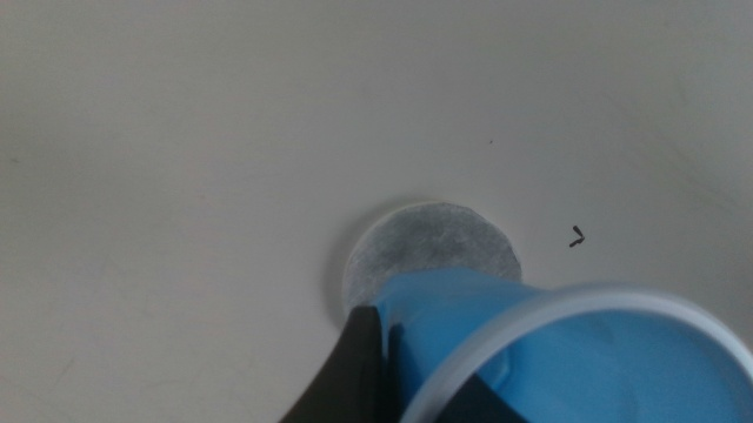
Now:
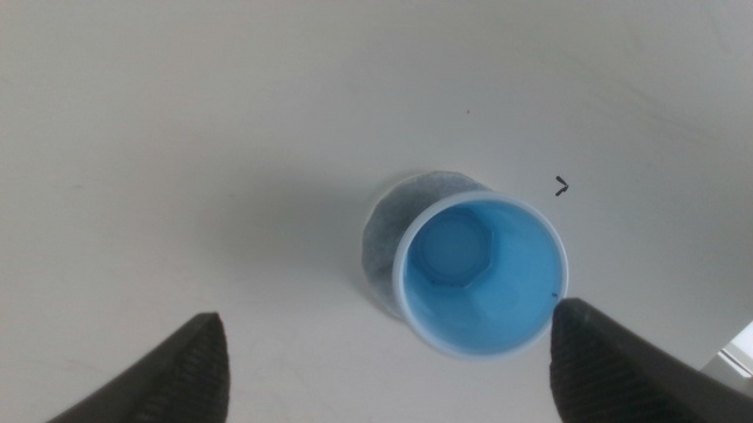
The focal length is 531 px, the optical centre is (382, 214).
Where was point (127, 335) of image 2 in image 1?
[50, 343]
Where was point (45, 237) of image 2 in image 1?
out of view
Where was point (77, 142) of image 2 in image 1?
[9, 104]
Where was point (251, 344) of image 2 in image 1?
[200, 369]
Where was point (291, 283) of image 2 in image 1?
[256, 306]
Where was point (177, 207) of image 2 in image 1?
[129, 200]
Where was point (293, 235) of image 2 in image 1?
[267, 252]
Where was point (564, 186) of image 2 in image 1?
[580, 237]
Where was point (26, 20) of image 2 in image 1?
out of view
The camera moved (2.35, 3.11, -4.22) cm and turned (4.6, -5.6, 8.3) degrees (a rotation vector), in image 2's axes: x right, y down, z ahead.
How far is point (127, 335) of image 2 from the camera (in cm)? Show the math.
Same point in image 1: (50, 343)
Lens distortion: small
With the camera's turn undone = (50, 343) rotated by (-4.6, 5.6, -8.3) degrees = (135, 423)
Shift in y = 423 - 335 = 88 px
Pixels from centre = 423 - 214 = 209 px
Depth = (focal length * move down - pixels from centre * move ahead) / shift = (531 * 3.11 - 209 * (-4.22)) / 88 = (1651.41 - (-881.98)) / 88 = 2533.39 / 88 = 28.8 cm
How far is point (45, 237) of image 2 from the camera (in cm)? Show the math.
Same point in image 1: out of view, so can't triangulate
Depth ≈ 28.2 cm
